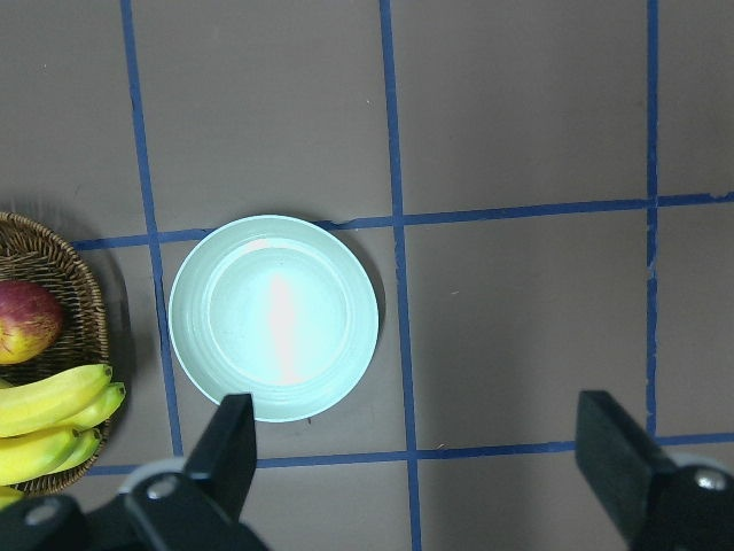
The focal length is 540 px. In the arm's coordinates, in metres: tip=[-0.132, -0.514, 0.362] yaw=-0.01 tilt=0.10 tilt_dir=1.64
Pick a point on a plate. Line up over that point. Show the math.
Plate: at (273, 304)
Where the gripper would land: (400, 273)
Error right in the picture ≈ -0.123 m
Error up in the picture ≈ -0.028 m
Picture right, in the arm's axes = (cos(yaw), sin(yaw)) = (cos(-0.01), sin(-0.01)) = (1.000, -0.010)
Picture up, in the arm's axes = (-sin(yaw), cos(yaw)) = (0.010, 1.000)
Move = error right × picture right + error up × picture up = -0.123 × (1.000, -0.010) + (-0.028) × (0.010, 1.000) = (-0.123, -0.027) m
Target = tip + move = (-0.132, -0.514) + (-0.123, -0.027) = (-0.255, -0.541) m
Distance to move = √((-0.123)² + (-0.027)²) = 0.126 m
Lined up to begin with (within 0.02 m)? 0.126 ≥ 0.02, so no
